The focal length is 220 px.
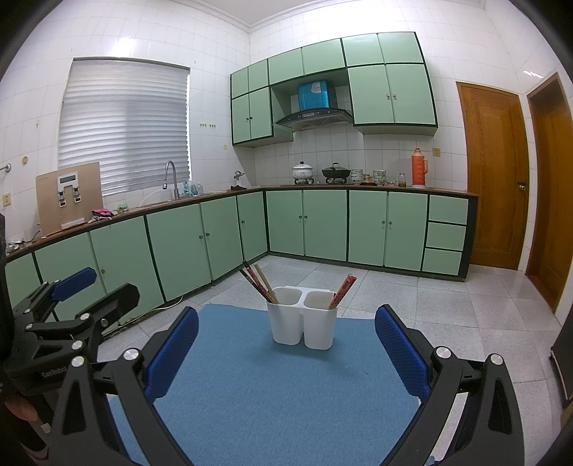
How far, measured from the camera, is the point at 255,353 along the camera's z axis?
0.454m

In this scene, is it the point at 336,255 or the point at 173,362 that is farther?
the point at 336,255

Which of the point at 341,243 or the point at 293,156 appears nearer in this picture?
the point at 341,243

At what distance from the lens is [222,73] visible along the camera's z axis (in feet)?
7.022

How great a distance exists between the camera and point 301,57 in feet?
5.663

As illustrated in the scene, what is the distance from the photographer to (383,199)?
1732 mm

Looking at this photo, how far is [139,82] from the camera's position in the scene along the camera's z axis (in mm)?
1318

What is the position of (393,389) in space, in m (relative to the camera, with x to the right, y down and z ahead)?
(0.200, 0.274, 0.313)

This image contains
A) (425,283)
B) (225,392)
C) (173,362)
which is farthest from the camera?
(425,283)

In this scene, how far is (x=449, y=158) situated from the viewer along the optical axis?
1.689m

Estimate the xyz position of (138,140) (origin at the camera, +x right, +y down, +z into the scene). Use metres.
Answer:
(-1.366, -0.955, 1.526)

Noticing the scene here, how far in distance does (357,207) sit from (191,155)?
177.7 centimetres

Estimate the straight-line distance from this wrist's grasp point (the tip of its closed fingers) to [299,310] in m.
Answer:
0.318

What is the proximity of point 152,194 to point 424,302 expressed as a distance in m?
2.469

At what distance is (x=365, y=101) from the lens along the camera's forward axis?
1.604 m

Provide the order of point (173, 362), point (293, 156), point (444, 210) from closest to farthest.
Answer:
point (173, 362) → point (444, 210) → point (293, 156)

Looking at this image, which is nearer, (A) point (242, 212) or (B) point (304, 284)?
(B) point (304, 284)

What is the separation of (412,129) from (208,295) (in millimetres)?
2344

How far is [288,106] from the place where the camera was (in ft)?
7.792

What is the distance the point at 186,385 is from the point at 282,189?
2083 mm

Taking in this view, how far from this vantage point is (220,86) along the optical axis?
85.66 inches

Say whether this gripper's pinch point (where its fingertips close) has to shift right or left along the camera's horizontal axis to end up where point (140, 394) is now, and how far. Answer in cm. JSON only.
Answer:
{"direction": "left", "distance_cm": 5.1}

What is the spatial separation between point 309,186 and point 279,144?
1033mm

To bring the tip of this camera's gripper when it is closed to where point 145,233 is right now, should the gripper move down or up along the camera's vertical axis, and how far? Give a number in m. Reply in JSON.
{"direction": "up", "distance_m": 0.109}

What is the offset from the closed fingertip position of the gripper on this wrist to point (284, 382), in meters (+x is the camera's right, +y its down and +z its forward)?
(-0.006, 0.232, 0.241)

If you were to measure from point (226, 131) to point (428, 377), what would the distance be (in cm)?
289.0

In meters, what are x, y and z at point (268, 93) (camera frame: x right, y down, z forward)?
(-0.206, -1.709, 2.069)
